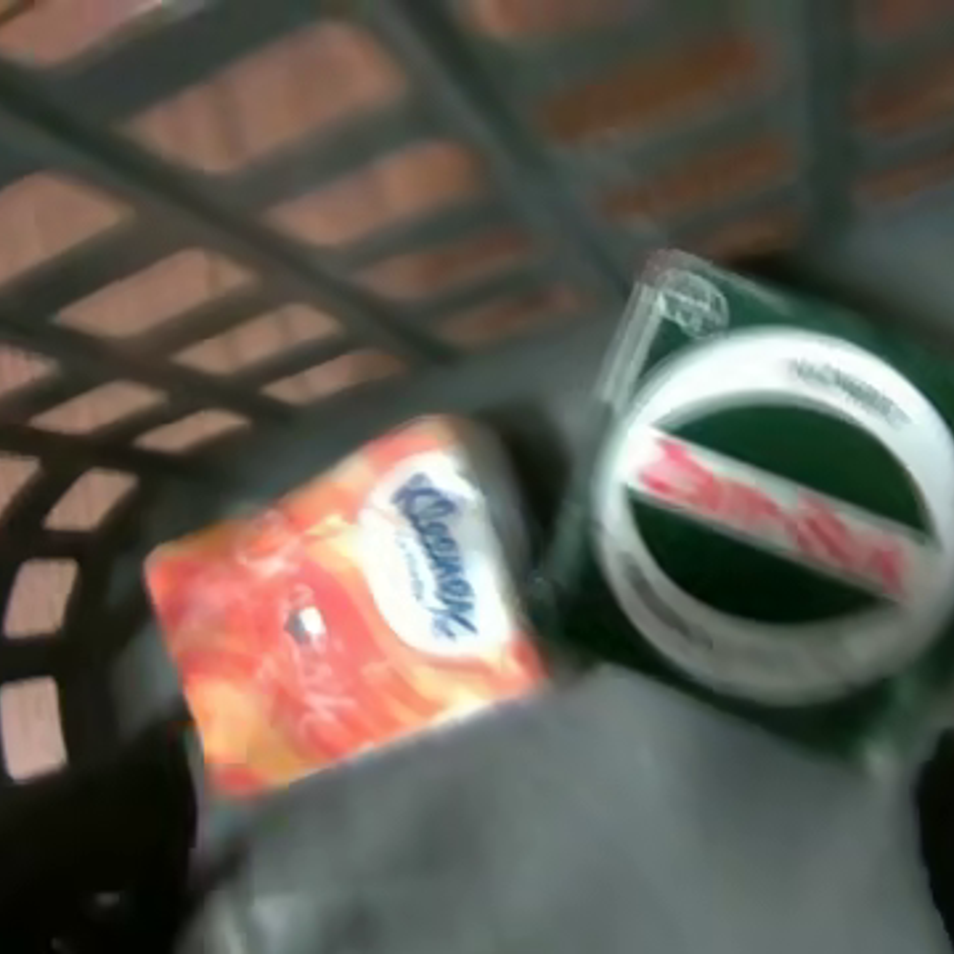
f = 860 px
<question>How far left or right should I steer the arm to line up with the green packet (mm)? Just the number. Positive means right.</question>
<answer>41</answer>
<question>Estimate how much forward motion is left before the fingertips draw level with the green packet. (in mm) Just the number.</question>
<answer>49</answer>
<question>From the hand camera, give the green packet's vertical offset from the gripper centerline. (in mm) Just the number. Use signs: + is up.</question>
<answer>13</answer>
